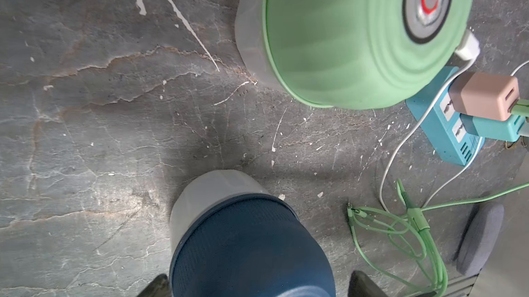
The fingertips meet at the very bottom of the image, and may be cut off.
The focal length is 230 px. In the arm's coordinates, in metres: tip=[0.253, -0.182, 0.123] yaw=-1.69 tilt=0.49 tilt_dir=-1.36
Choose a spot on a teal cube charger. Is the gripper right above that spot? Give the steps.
Teal cube charger: pixel (484, 127)
Spot straight below the gripper: (249, 268)
Gap right in the image ≈ 0.316 m
Gap up in the image ≈ 0.025 m
Image right, in the arm's axes = (cos(yaw), sin(yaw)) = (cos(-1.69), sin(-1.69)) = (-0.119, -0.993)
Image up, in the arm's axes = (-sin(yaw), cos(yaw)) = (0.993, -0.119)
Move = gap right * image right + gap up * image up = 0.316 * (-0.119, -0.993) + 0.025 * (0.993, -0.119) = (-0.013, -0.317) m
Goal = tip + move = (0.253, -0.182) + (-0.013, -0.317) = (0.240, -0.499) m
Distance to move = sqrt((-0.013)^2 + (-0.317)^2) = 0.317 m
Lined up (within 0.02 m)? 0.317 >= 0.02, so no
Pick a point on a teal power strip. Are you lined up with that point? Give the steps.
Teal power strip: pixel (454, 143)
Spot straight below the gripper: (249, 268)
Gap right in the image ≈ 0.314 m
Gap up in the image ≈ 0.001 m
Image right, in the arm's axes = (cos(yaw), sin(yaw)) = (cos(-1.69), sin(-1.69)) = (-0.119, -0.993)
Image up, in the arm's axes = (-sin(yaw), cos(yaw)) = (0.993, -0.119)
Move = gap right * image right + gap up * image up = 0.314 * (-0.119, -0.993) + 0.001 * (0.993, -0.119) = (-0.036, -0.312) m
Goal = tip + move = (0.253, -0.182) + (-0.036, -0.312) = (0.217, -0.494) m
Distance to move = sqrt((-0.036)^2 + (-0.312)^2) = 0.314 m
Lined up (within 0.02 m)? 0.314 >= 0.02, so no
